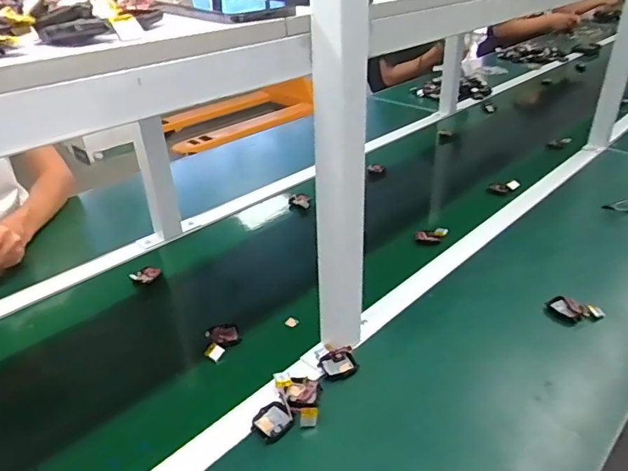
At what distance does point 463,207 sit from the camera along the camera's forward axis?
4.529ft

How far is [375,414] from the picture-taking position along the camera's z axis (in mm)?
580

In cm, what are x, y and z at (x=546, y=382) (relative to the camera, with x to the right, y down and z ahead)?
(28.1, 17.7, 59.5)

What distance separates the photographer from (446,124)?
1408 mm

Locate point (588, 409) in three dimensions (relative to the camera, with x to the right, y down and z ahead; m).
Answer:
(0.314, 0.199, 0.564)

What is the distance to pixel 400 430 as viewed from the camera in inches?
22.38

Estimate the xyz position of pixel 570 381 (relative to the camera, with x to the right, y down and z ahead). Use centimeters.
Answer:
(31.3, 17.8, 60.1)

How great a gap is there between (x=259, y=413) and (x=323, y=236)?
0.703 ft

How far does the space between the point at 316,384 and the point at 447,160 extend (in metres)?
0.953

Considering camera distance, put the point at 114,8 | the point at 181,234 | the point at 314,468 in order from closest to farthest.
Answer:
the point at 114,8, the point at 314,468, the point at 181,234

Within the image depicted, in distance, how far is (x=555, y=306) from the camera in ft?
2.277

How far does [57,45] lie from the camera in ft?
1.176

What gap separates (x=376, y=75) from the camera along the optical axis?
1891 mm

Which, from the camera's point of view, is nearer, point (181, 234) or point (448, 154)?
point (181, 234)

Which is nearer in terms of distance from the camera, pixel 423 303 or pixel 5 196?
pixel 423 303

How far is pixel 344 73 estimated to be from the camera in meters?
0.465

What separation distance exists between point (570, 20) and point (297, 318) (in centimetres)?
172.8

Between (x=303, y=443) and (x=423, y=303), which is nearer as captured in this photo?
(x=303, y=443)

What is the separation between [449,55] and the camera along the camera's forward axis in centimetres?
130.2

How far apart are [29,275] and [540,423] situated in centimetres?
84.8

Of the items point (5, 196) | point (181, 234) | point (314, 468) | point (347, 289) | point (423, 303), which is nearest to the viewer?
point (314, 468)

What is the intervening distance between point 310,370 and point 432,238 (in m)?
0.358

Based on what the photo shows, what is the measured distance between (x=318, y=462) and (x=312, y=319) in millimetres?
200
